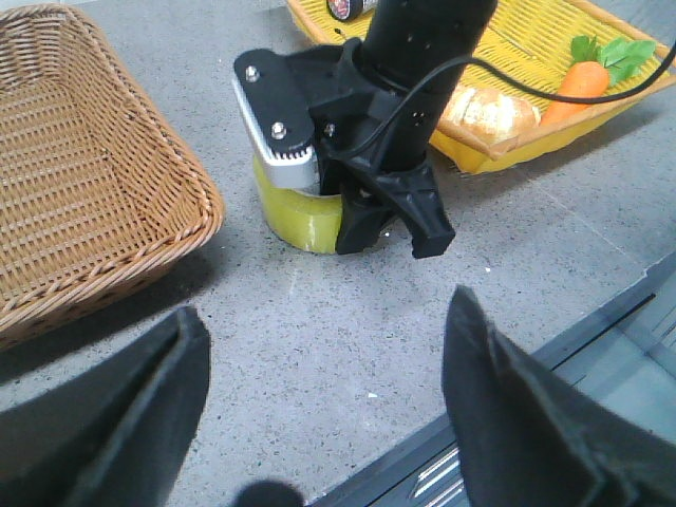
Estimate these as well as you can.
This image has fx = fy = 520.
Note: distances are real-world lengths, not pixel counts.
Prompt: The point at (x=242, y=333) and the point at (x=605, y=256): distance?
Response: approx. 28 cm

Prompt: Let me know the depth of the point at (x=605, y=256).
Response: approx. 41 cm

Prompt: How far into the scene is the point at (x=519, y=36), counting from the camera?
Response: approx. 61 cm

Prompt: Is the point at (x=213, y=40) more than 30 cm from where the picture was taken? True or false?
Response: true

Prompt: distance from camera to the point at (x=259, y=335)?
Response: approx. 34 cm

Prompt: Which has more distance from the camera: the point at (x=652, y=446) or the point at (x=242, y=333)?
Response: the point at (x=242, y=333)

